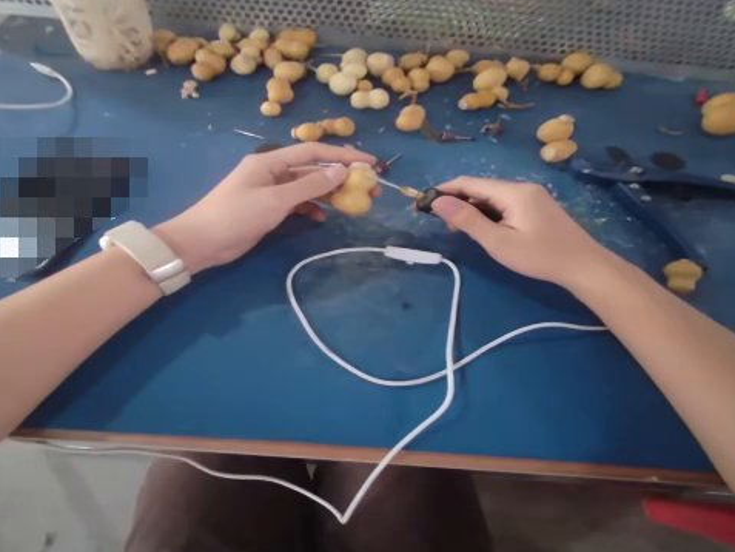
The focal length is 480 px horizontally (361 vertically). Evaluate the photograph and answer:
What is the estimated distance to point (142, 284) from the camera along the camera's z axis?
0.294 metres

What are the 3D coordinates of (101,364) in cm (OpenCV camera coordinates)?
(-17.5, 7.7, 29.8)

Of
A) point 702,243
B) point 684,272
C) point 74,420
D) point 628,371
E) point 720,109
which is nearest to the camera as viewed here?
point 74,420

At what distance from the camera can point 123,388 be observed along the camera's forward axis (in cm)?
29.3

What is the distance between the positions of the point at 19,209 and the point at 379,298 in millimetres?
306

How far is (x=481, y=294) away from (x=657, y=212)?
218 mm

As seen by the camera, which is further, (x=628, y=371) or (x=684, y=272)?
(x=684, y=272)

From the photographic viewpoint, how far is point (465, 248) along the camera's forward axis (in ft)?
1.331

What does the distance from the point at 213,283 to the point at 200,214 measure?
76mm

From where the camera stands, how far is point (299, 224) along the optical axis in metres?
0.390

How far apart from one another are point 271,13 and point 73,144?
1.028 ft

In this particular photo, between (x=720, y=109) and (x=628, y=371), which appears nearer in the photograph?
(x=628, y=371)

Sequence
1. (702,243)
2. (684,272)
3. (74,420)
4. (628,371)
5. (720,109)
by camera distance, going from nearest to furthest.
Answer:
(74,420)
(628,371)
(684,272)
(702,243)
(720,109)

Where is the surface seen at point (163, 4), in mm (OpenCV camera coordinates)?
(-234, -412, 512)

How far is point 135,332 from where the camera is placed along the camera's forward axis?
12.37 inches

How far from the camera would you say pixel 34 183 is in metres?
0.374

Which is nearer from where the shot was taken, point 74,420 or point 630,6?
point 74,420

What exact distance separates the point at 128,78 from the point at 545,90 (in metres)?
0.464

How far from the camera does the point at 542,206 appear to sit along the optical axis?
1.143 feet

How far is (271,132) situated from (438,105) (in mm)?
189

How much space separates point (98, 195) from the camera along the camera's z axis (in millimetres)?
377

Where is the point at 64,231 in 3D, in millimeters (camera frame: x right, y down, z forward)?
(-239, -47, 350)

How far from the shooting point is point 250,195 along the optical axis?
12.23 inches
